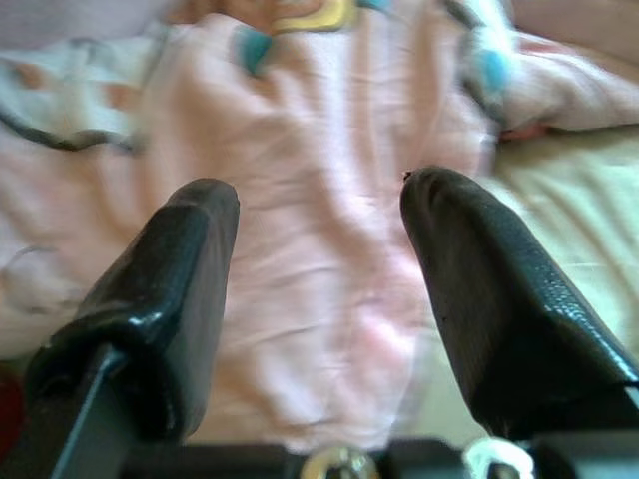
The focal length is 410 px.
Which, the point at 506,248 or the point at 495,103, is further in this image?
the point at 495,103

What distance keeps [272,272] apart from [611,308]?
0.23m

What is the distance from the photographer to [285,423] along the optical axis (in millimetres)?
209

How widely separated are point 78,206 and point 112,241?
36mm

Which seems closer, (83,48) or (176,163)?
(176,163)

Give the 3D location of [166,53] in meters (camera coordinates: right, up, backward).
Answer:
(-0.108, 0.132, -0.285)

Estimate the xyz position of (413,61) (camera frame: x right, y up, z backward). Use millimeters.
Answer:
(64, 114, -257)

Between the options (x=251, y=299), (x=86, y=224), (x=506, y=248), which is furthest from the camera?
(x=86, y=224)

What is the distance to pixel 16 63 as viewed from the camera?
280 millimetres

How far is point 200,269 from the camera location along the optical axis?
6.3 centimetres

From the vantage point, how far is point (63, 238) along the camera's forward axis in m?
0.25

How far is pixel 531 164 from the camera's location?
0.31 m

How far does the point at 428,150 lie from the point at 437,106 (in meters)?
0.03

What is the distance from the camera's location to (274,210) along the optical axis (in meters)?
0.22

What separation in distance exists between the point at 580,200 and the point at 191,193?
31.2 centimetres

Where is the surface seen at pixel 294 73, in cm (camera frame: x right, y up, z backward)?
(-1.3, 9.5, -23.0)

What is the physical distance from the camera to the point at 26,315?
244mm

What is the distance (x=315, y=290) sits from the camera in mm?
223

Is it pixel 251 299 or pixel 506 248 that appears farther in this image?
pixel 251 299

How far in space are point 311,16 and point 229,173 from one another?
11.2cm

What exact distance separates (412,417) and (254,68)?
0.23 metres

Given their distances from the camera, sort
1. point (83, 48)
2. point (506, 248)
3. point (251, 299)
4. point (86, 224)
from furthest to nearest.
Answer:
1. point (83, 48)
2. point (86, 224)
3. point (251, 299)
4. point (506, 248)

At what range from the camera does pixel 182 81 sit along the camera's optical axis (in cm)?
25.9
